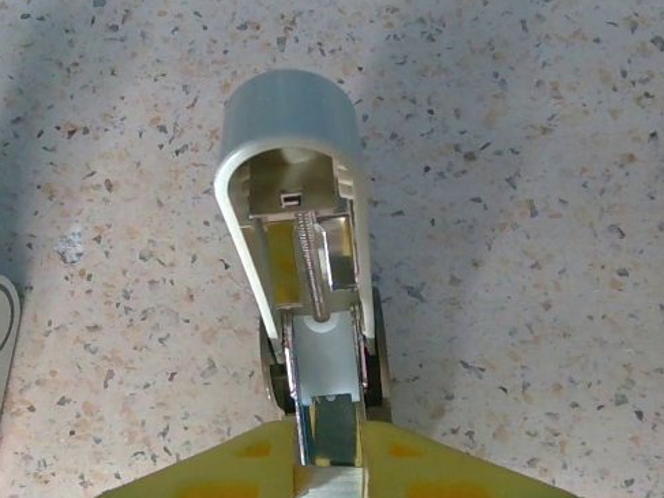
Between the spot at (644, 299) and the stapler at (289, 180), the one lying at greater depth is the spot at (644, 299).
The z-distance from the camera to the spot at (593, 411) is 5.2 inches.
The depth of the spot at (14, 25) is 5.9 inches.
